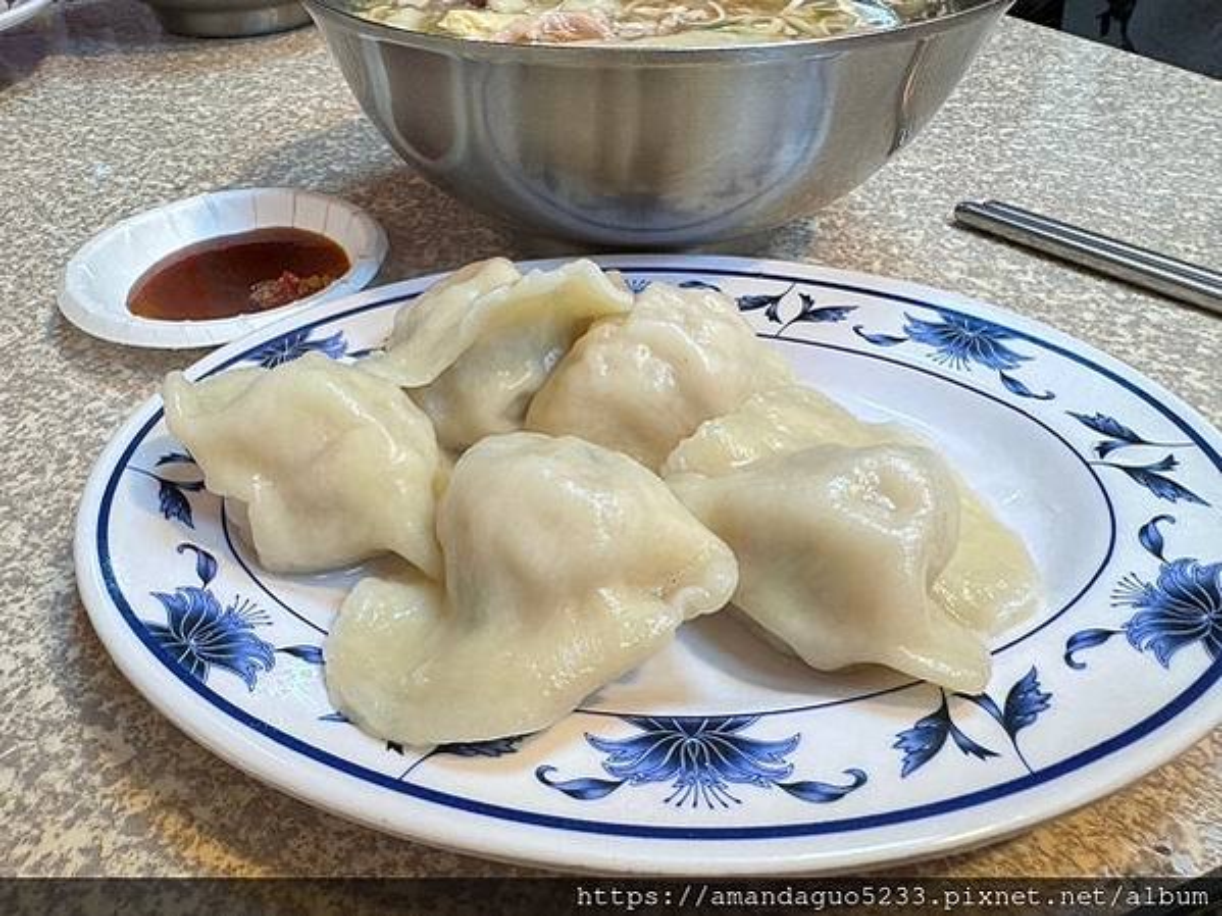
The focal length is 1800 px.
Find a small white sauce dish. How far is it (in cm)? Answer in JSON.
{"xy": [194, 225], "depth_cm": 47.3}
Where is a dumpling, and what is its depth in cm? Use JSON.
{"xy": [527, 596], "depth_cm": 32.6}
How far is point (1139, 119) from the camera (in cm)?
56.6
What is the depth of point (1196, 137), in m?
0.550
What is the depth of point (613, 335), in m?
0.375
